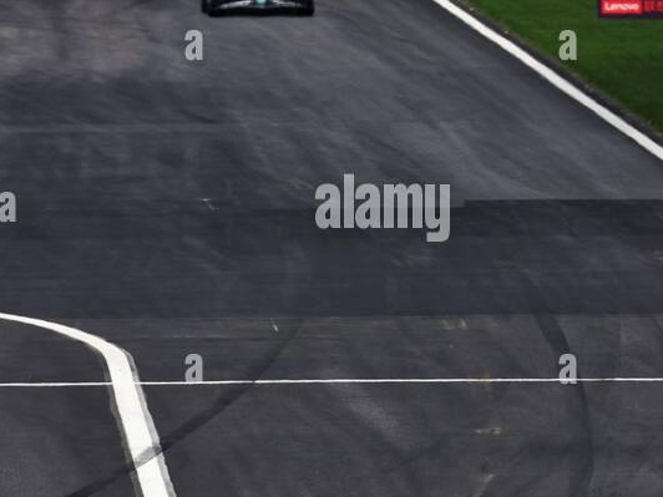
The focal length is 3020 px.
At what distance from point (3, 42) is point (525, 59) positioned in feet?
32.0

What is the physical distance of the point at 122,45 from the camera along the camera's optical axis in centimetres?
5566

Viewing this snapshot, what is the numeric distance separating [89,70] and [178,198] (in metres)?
12.1

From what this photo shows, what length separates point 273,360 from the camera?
31.0m

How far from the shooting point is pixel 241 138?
151 feet

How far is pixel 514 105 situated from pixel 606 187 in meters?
7.45

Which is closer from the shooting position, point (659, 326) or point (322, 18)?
point (659, 326)

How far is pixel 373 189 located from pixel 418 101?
8571 mm

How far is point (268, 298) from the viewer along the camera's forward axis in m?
34.6

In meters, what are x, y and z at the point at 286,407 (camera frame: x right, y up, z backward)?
(-0.43, -1.52, -28.68)

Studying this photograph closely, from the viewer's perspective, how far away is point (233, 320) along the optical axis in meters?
33.3

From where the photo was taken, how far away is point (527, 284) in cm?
3521

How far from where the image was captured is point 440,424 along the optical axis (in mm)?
27869

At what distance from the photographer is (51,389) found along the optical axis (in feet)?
96.9

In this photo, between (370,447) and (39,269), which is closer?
(370,447)

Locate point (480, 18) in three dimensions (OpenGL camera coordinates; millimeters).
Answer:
(2979, 4612, -60361)

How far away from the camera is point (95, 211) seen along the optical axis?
40.4 metres

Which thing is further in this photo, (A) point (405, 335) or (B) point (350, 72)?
(B) point (350, 72)

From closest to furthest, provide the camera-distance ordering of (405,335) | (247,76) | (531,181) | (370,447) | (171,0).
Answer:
1. (370,447)
2. (405,335)
3. (531,181)
4. (247,76)
5. (171,0)

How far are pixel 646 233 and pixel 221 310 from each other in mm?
7254

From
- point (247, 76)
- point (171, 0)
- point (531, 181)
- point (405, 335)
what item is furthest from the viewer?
point (171, 0)

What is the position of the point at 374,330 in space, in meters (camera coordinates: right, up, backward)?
(0.46, -0.89, -32.55)

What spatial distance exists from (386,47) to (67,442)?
29.5 metres
